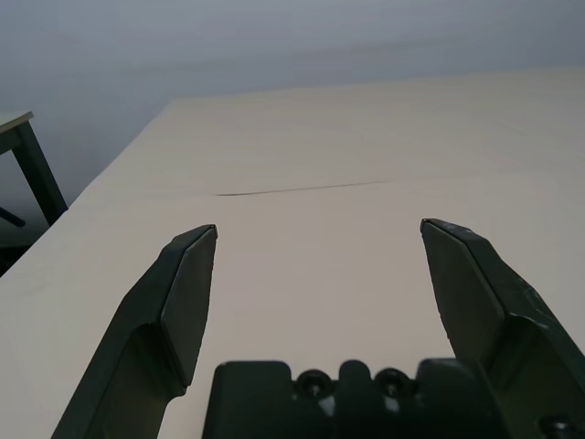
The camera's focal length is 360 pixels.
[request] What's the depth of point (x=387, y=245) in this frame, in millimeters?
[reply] 327 mm
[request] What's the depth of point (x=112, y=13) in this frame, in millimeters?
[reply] 999 mm
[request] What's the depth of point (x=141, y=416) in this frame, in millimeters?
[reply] 75 mm
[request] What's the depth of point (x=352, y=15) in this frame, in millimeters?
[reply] 896 mm
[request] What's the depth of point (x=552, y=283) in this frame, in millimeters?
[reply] 268 mm
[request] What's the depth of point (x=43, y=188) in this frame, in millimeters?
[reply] 974 mm
